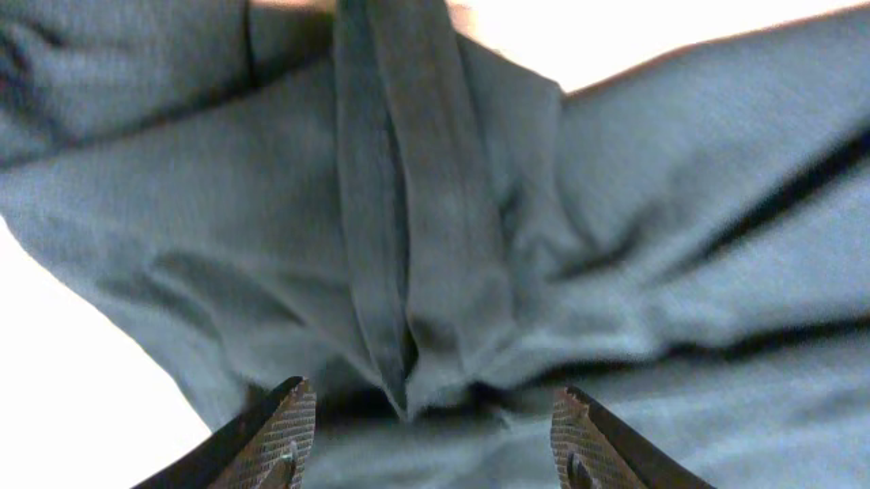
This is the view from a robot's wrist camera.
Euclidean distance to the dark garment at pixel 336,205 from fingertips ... 3.7 inches
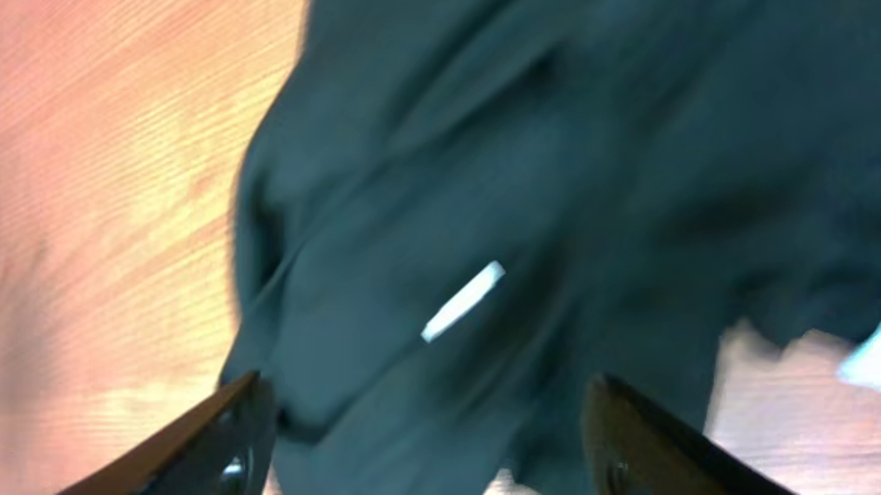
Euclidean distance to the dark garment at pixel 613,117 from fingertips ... 5.9 inches
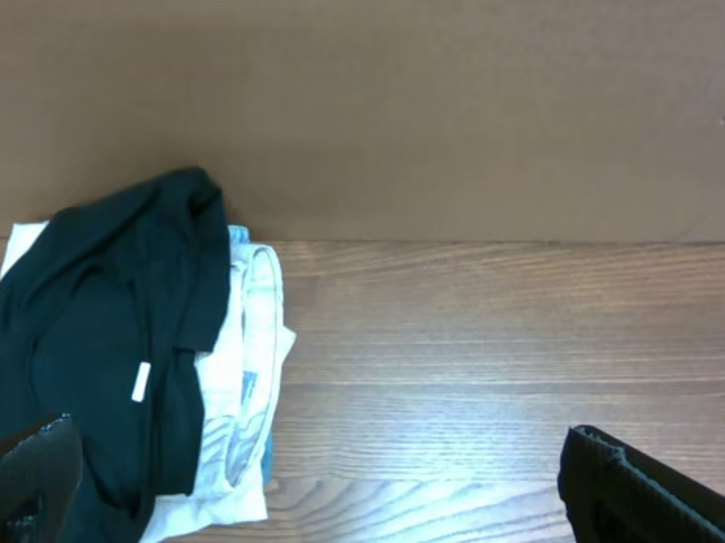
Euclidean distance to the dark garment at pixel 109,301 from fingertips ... 13.5 inches
